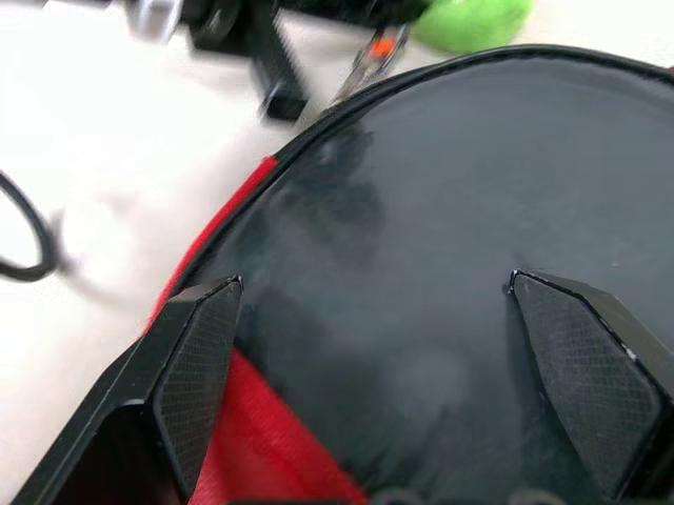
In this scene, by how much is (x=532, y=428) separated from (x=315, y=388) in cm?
4.9

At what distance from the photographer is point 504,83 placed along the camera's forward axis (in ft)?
0.46

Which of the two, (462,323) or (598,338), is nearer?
(598,338)

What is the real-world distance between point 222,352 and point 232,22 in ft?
0.33

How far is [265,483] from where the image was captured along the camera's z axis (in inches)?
3.15

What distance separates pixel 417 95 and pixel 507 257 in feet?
0.21

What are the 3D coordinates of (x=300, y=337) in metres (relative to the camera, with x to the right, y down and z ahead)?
(-0.008, 0.021, 0.105)

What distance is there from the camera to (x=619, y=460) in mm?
65

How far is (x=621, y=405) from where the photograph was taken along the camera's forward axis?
6.5 cm

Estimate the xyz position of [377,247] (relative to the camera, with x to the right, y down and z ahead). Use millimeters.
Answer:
(13, -1, 117)

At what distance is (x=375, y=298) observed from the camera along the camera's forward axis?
0.11 meters

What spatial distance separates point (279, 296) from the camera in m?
0.11

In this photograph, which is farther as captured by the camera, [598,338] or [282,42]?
[282,42]

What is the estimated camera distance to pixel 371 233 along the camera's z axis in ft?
0.39

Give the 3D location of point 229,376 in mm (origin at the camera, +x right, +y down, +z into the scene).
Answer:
(-23, 28, 93)

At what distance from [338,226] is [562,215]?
63 millimetres

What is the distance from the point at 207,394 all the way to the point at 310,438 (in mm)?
27

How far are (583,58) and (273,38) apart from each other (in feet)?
0.34

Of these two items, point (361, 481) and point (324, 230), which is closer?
point (361, 481)

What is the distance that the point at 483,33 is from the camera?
0.590 ft

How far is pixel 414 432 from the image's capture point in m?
0.09
